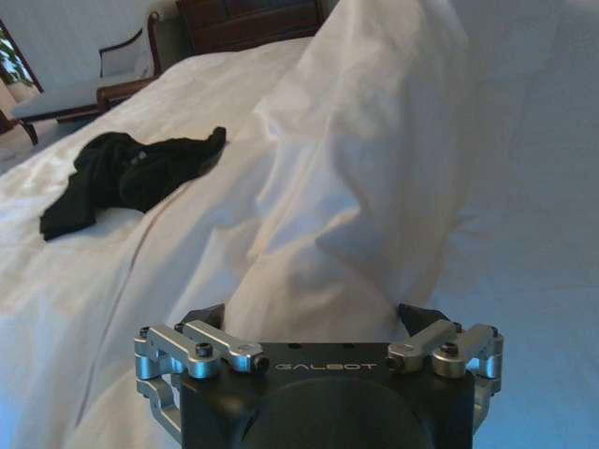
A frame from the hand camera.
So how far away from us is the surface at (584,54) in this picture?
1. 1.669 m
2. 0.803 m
2
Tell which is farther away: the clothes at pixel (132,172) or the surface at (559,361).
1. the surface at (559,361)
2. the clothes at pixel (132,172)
2
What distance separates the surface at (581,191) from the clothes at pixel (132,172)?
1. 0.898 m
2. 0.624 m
2
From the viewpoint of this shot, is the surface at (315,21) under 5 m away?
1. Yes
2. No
1
